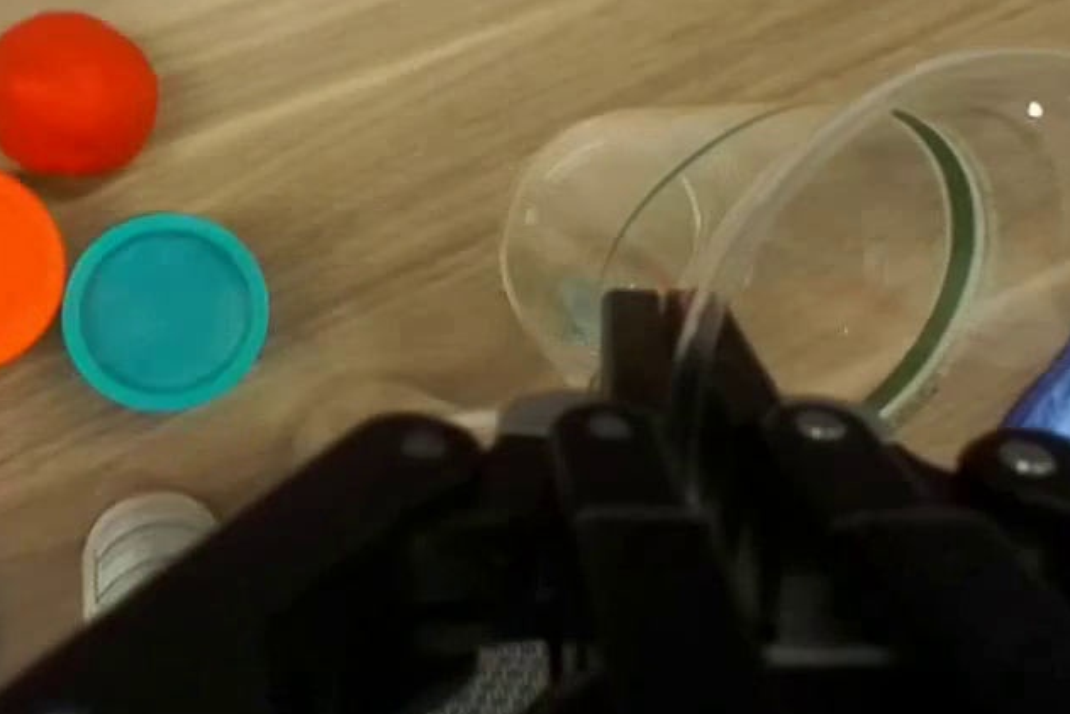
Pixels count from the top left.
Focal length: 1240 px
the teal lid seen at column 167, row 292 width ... 0.05 metres
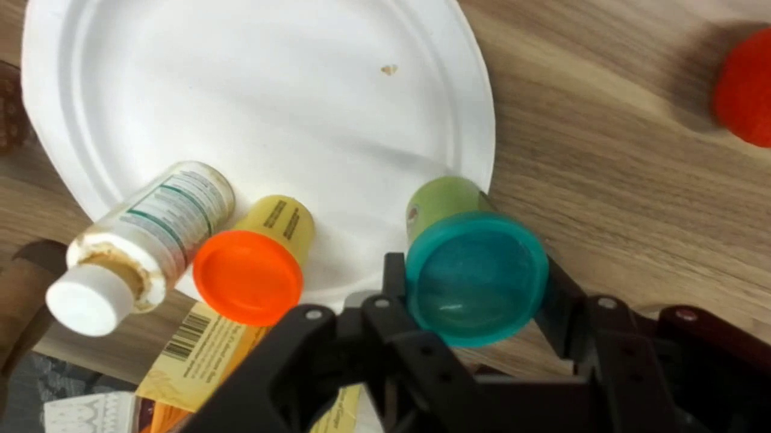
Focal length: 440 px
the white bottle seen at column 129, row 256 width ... 0.04 metres
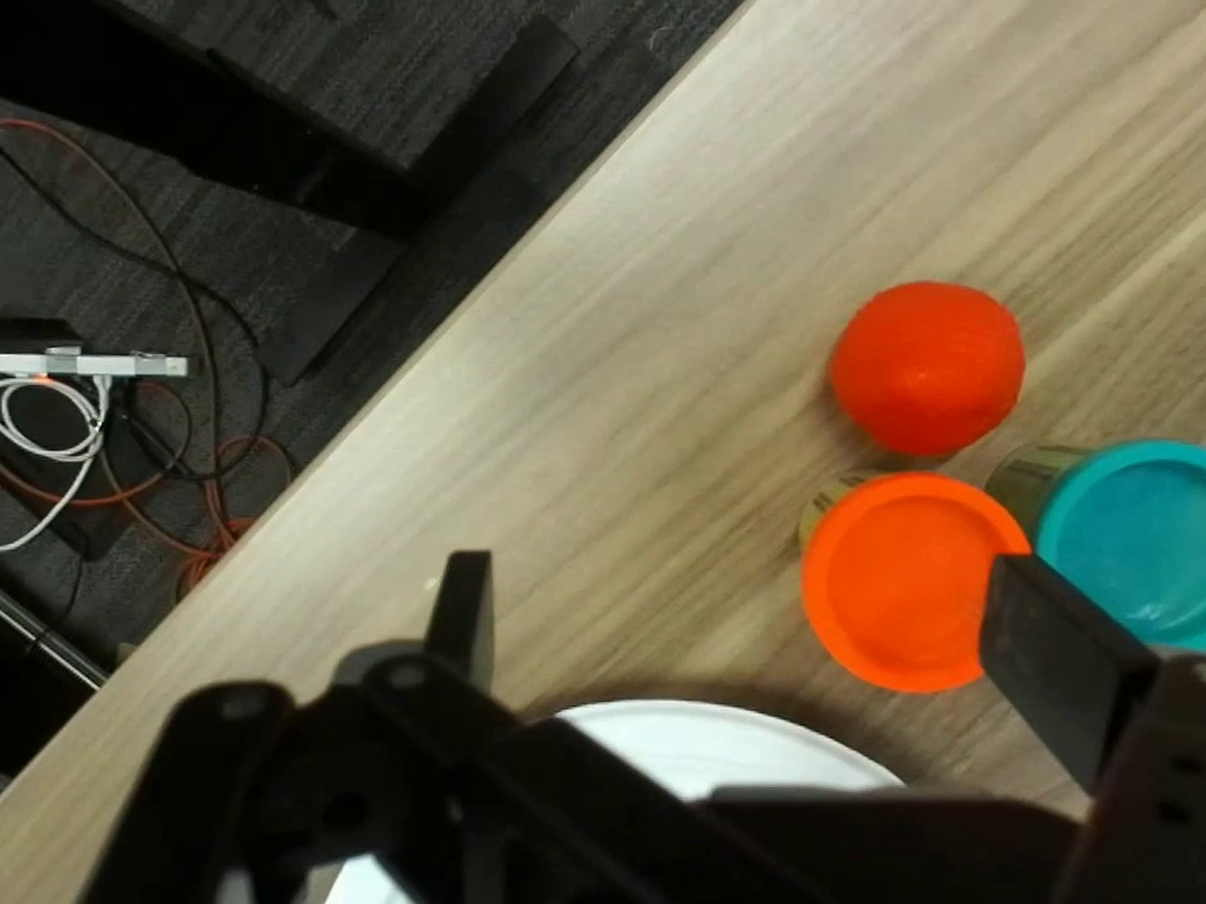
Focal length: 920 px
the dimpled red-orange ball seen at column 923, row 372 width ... 0.04 metres
